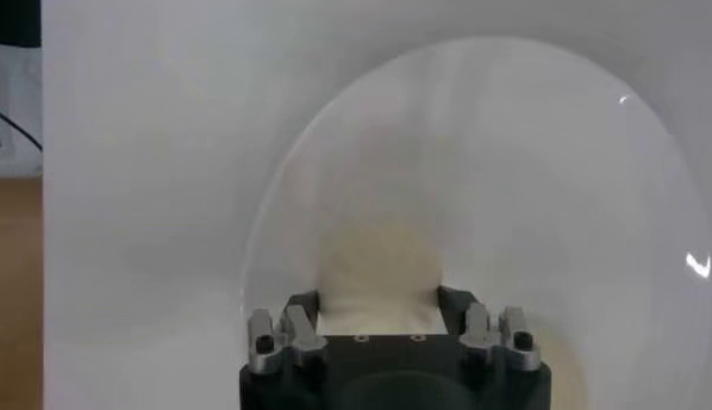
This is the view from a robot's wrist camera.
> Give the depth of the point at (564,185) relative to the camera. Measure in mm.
~256 millimetres
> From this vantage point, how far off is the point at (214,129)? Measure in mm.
~227 millimetres
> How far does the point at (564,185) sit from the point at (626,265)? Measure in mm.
~72 millimetres
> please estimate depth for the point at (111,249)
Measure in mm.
~220 millimetres
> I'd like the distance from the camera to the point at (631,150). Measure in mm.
~249 millimetres
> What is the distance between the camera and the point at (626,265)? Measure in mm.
~263 millimetres
